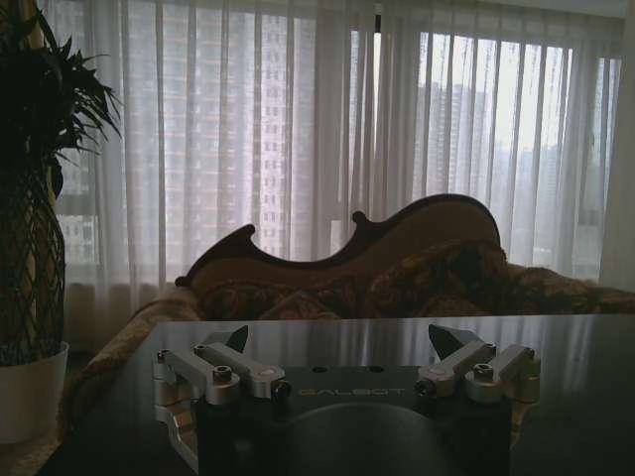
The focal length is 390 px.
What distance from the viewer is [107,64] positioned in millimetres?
2252

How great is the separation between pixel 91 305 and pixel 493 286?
2.282 meters

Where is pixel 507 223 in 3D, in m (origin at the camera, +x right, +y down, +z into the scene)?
(1.354, -0.138, 2.784)

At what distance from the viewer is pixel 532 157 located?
2.770m

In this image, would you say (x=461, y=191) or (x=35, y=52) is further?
(x=461, y=191)

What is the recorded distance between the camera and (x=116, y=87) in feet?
7.431

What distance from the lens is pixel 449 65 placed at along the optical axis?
8.600ft

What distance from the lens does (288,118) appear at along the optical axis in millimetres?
2443

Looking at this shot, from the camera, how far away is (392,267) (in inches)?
73.36

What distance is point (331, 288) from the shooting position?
1776 millimetres

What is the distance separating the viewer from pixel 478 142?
2.705 meters

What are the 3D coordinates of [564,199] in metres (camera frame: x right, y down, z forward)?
(1.815, -0.318, 2.861)

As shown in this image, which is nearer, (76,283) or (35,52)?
(35,52)

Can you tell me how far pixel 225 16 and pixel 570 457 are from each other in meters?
2.619

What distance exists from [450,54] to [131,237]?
238.6 cm

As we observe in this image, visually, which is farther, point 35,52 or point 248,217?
point 248,217

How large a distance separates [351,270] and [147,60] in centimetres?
170.5

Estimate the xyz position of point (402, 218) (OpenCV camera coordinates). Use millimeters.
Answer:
(434, -125, 2019)

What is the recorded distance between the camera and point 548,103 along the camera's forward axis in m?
2.759

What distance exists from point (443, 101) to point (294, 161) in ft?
3.622

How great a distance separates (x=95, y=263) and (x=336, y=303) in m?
1.575
